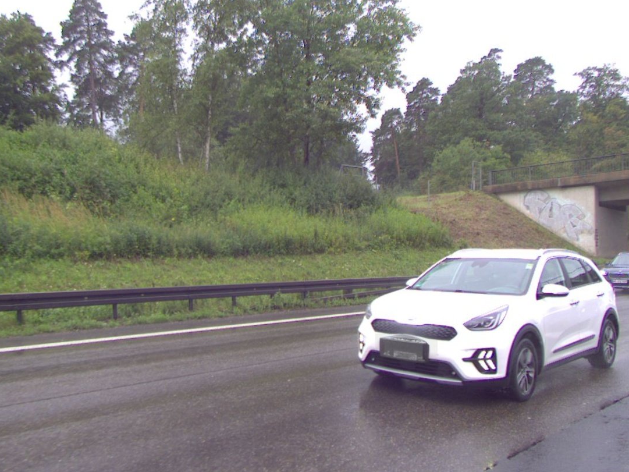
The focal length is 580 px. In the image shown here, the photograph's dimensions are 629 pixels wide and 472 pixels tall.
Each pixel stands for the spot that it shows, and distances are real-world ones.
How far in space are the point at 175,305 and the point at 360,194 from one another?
15341 mm

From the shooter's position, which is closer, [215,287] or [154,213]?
[215,287]

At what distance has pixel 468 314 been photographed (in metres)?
6.22

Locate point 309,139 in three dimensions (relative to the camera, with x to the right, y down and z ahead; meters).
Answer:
(-0.30, -4.66, 29.25)

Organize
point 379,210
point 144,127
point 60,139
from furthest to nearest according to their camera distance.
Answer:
1. point 379,210
2. point 144,127
3. point 60,139

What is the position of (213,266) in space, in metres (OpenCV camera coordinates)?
(-2.88, 0.84, 16.15)

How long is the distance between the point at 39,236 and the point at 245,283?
5.30 meters

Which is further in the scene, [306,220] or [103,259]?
[306,220]

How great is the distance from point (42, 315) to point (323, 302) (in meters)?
7.81

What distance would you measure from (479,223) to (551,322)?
28.8m

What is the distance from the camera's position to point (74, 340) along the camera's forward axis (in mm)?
9148

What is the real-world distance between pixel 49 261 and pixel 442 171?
55.6 meters

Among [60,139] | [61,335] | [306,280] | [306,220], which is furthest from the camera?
[306,220]

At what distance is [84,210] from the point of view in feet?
52.3

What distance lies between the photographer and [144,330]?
11.5 meters

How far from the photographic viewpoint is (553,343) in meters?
6.48

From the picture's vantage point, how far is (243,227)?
62.6ft

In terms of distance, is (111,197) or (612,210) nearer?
(111,197)

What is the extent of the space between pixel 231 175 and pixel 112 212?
898 centimetres

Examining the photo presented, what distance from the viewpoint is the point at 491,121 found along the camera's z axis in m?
73.1

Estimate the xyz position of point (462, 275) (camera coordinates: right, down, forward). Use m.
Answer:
(2.06, 0.54, 8.57)

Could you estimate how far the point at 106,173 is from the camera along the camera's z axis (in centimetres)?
1873

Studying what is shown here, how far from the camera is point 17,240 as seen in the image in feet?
42.6
